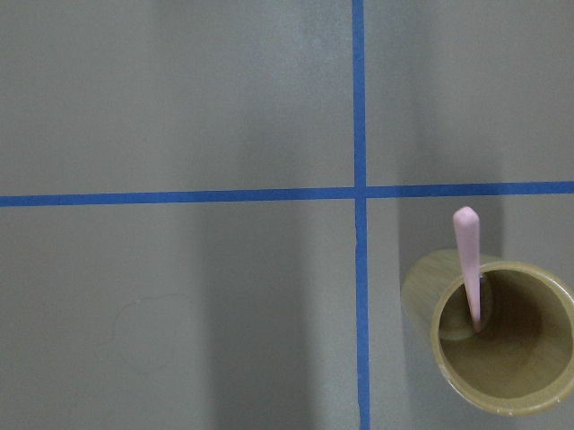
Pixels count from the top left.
Checking: how far is the point at column 76, row 157 from my camera right now? Use inches. Answer: 15.4 in.
What is the distance between the camera and the point at column 167, row 178? Use inches. Answer: 14.9 in.
Please estimate how far the point at column 175, row 218 lies from the point at column 421, row 369. Use inches. Answer: 9.9 in.
Distance between the point at column 454, row 319 and the point at column 167, row 178 please
Use inches. Answer: 10.8 in.
